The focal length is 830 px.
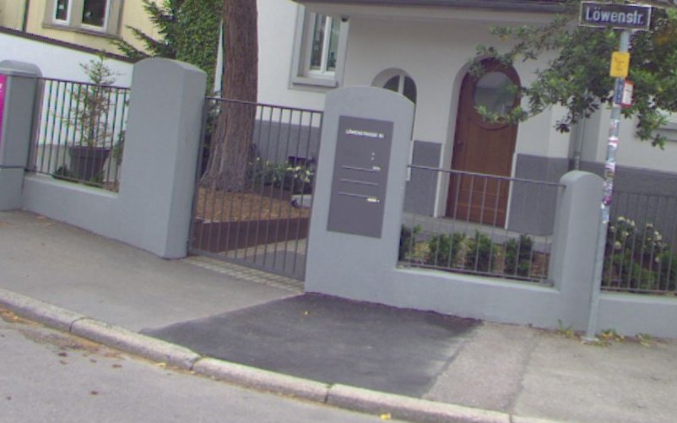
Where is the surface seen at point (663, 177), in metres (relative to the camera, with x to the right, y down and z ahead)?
(4.47, -0.44, 11.13)

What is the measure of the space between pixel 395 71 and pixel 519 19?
2.42 meters

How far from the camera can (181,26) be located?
22301 mm

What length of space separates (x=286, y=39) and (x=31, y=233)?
744 centimetres

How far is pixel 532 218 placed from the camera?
11.1 metres

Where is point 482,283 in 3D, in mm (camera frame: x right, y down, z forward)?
(1257, 595, 7210)

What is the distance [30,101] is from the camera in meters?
9.04

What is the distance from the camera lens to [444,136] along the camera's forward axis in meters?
12.0

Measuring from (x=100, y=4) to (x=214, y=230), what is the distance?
78.9 ft

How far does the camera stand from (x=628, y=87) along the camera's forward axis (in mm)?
6774

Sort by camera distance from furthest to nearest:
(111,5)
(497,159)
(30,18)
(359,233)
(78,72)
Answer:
(111,5) > (30,18) > (78,72) > (497,159) > (359,233)

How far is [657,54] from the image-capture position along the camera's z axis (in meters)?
7.28

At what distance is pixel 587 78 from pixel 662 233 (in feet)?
16.1

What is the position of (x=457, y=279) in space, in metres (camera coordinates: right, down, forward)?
(1.03, 0.56, 7.20)

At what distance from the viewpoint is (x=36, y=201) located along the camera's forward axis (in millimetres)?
9122

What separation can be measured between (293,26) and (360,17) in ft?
10.0

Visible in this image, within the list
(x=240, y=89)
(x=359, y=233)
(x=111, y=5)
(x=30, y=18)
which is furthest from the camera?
(x=111, y=5)

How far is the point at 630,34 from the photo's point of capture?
6.66 metres

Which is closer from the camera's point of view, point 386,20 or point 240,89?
point 240,89

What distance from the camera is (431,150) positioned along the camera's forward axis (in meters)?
12.0

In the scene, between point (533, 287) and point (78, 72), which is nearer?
point (533, 287)

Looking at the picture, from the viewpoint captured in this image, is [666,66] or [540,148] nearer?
[666,66]

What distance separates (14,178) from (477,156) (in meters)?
6.13
